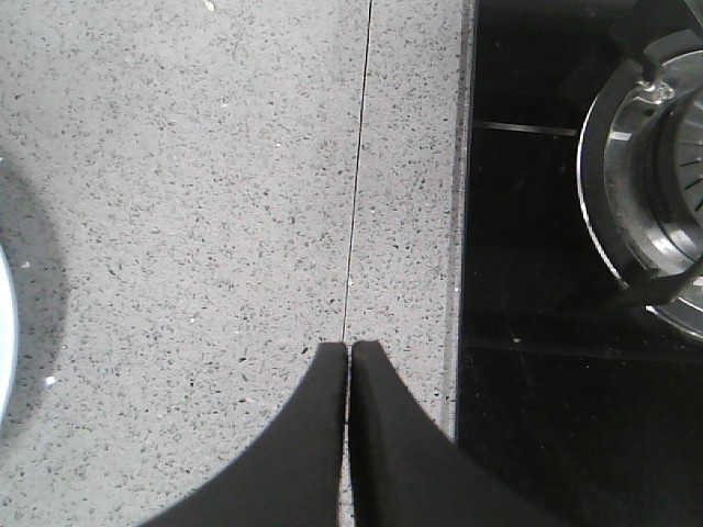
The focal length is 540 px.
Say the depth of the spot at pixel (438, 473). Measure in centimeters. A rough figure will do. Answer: Estimated at 7 centimeters.
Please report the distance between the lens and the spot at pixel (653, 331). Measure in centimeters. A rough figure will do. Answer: Its depth is about 28 centimeters.
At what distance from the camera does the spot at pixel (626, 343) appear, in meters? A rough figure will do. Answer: Its depth is about 0.28 meters.
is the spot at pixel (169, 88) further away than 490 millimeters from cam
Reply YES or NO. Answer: NO.
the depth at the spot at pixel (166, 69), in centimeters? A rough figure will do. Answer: The depth is 30 centimeters.
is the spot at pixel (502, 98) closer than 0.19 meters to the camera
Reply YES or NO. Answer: NO.
